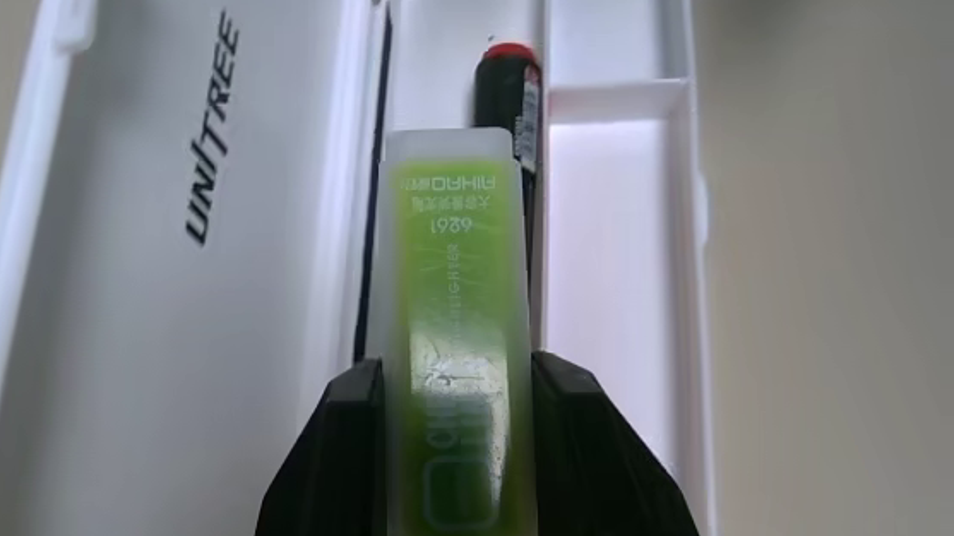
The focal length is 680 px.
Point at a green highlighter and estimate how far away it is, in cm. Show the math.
Position in the image: (461, 351)
Edges: (386, 392), (530, 385)
Size in the image = sqrt((530 - 386)**2 + (392 - 385)**2) = 144 px
Physical size ~ 2.2 cm
Distance from the camera = focal length * physical size / size in the image = 680 * 2.2 / 144 = 10.4 cm
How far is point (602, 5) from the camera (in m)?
0.196
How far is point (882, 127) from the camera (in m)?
0.175
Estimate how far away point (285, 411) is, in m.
0.156
